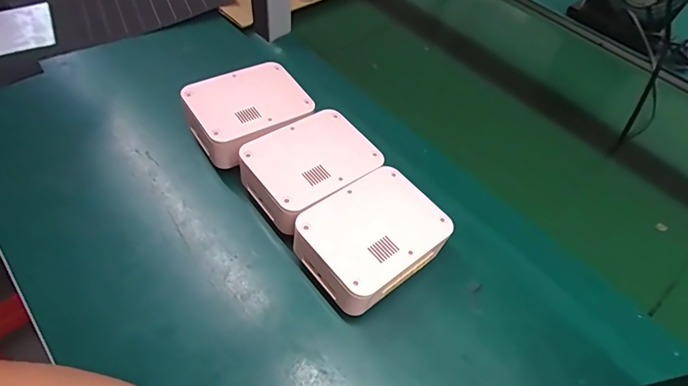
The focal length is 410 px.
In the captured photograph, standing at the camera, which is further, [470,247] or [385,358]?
[470,247]

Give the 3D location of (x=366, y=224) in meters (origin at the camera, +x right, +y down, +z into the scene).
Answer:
(0.020, 0.029, 0.378)

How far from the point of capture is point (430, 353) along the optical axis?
36.9 centimetres

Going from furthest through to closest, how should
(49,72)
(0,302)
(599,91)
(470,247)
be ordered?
(0,302)
(599,91)
(49,72)
(470,247)

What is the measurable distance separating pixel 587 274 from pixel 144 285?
1.484ft

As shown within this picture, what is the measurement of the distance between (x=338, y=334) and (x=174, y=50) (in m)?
0.47

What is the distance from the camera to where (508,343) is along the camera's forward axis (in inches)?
14.91

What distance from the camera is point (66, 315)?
0.37 m

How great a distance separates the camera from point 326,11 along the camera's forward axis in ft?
2.19

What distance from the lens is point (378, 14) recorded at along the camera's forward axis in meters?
0.68

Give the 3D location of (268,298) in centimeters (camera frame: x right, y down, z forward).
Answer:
(-7.3, 10.1, 39.1)

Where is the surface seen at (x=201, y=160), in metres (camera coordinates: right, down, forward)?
(-0.162, -0.037, 0.464)

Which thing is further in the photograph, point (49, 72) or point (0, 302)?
point (0, 302)

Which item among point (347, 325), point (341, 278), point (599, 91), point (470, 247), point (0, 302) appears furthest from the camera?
point (0, 302)

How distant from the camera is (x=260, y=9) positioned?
0.57m

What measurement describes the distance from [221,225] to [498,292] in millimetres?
289

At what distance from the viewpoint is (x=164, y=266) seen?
1.341ft

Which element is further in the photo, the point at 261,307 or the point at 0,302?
the point at 0,302

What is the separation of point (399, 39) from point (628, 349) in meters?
0.49

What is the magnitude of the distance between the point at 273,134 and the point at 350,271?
173 millimetres

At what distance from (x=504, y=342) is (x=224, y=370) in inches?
9.98

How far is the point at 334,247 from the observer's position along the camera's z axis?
1.180ft

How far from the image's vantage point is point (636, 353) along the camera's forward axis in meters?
0.38
